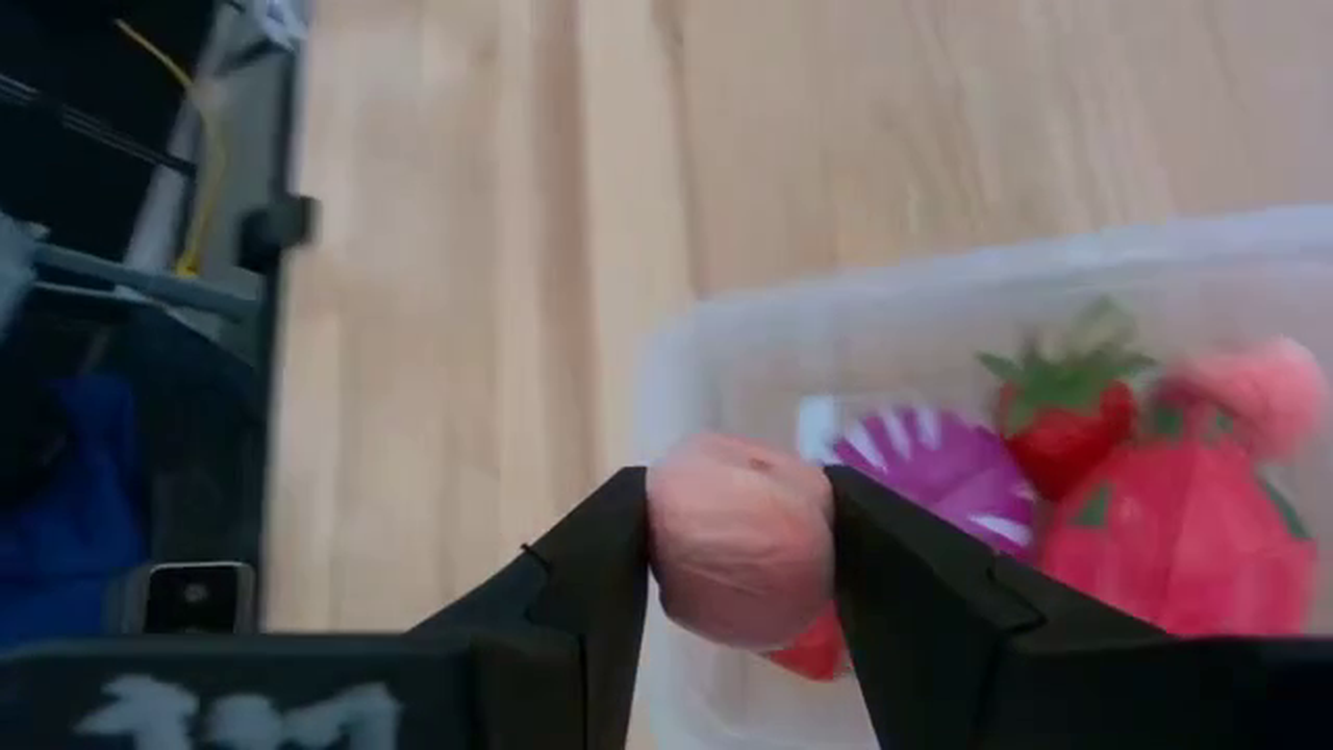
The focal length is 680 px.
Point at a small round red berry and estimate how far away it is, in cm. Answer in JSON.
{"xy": [742, 546], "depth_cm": 9.0}
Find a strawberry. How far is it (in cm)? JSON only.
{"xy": [1067, 417], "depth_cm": 15.7}
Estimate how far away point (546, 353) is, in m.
0.268
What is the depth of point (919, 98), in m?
0.224
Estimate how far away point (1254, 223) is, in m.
0.137
